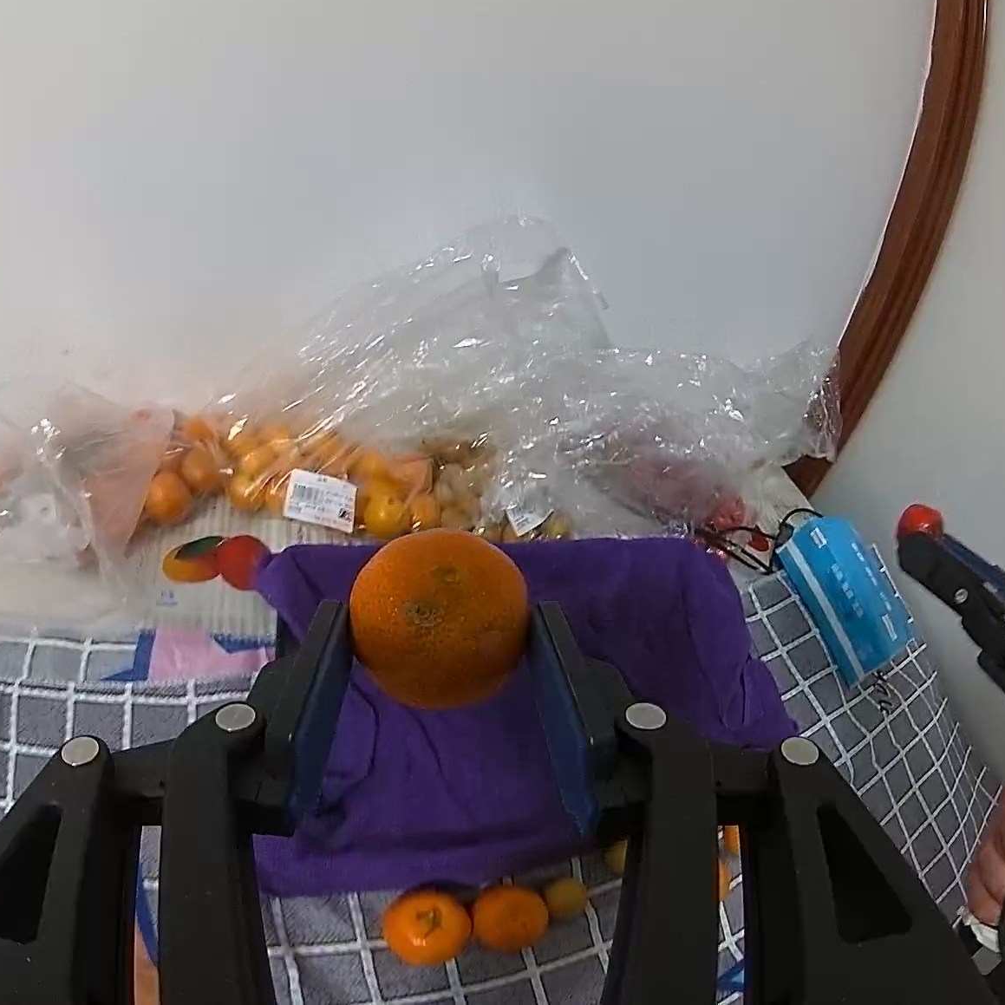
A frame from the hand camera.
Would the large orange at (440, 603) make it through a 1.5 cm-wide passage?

No.

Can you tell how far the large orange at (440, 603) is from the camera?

10.1 cm.

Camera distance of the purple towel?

25.9 cm.

